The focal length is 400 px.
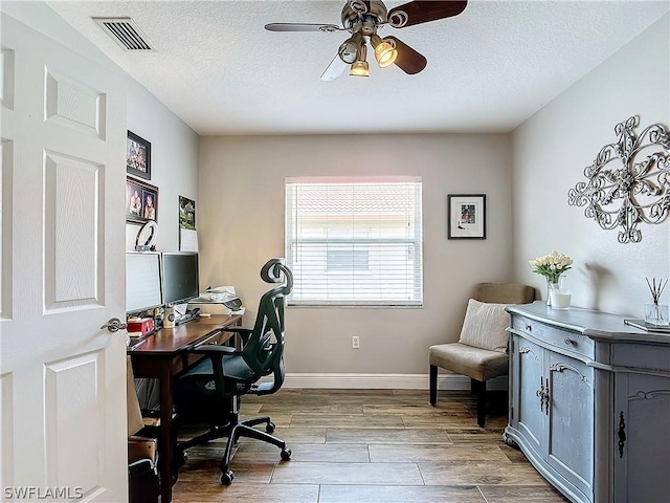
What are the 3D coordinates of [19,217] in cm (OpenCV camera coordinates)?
(-108, -12, 137)

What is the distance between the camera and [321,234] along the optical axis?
3811mm

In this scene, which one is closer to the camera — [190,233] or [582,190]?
[582,190]

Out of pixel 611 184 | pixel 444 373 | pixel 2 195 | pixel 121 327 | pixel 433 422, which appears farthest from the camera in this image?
pixel 444 373

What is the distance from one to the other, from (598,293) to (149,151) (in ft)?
10.2

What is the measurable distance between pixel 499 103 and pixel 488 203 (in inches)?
39.7

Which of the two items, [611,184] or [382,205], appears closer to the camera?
[611,184]

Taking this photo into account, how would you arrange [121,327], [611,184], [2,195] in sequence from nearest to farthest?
[2,195] < [121,327] < [611,184]

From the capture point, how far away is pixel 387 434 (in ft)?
9.22

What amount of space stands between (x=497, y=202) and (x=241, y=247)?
96.7 inches

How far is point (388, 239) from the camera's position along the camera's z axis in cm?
379

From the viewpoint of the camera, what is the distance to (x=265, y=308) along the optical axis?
2330mm

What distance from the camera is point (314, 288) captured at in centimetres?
382

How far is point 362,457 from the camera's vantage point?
2.49m

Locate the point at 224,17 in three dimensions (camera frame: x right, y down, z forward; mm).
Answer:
(-536, -1136, 1944)

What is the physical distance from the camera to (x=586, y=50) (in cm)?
227

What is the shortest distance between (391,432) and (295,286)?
61.7 inches

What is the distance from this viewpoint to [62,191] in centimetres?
150

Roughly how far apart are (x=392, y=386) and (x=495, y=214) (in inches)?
74.1

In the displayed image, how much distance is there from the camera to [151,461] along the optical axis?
1943 mm

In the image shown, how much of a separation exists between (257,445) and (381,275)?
1.83 metres

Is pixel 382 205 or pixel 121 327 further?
pixel 382 205

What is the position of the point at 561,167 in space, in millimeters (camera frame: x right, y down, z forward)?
(1637, -609, 2893)
